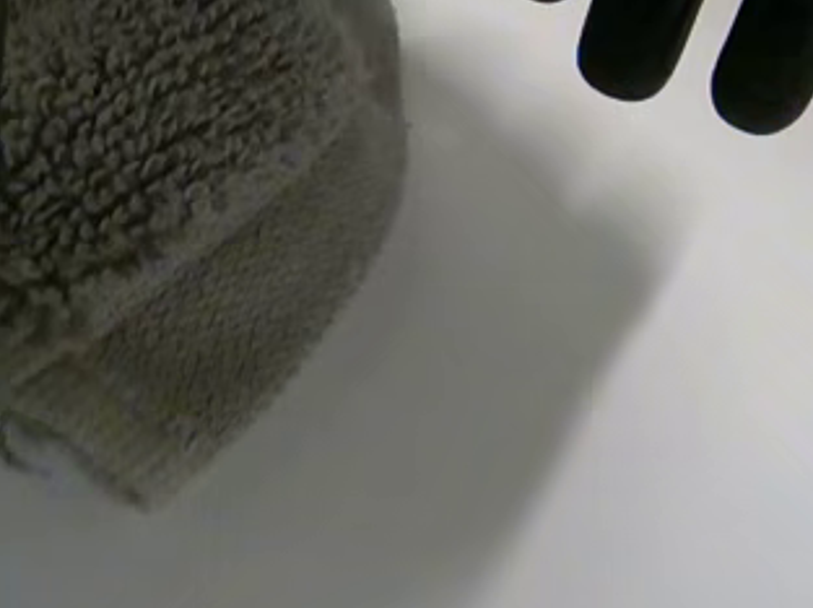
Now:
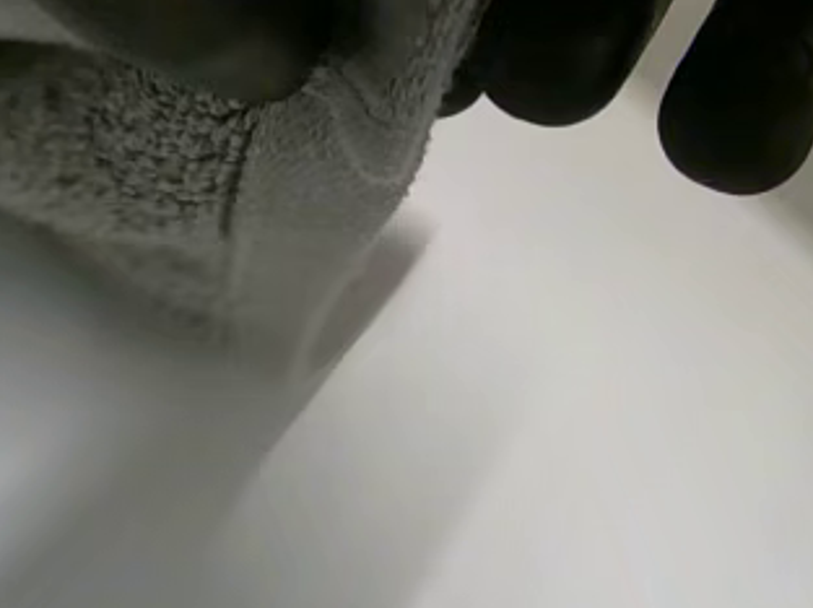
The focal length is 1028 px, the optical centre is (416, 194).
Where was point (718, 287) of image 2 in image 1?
out of view
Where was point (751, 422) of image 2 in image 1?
out of view
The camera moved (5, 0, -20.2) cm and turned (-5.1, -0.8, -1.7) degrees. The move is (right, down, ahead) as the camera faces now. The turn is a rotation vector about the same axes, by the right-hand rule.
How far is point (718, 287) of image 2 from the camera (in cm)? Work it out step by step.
Match in image 1: out of view, so can't triangulate
Depth ≈ 49.0 cm
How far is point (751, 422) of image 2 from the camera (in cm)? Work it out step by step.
Match in image 1: out of view, so can't triangulate
Depth ≈ 43.0 cm
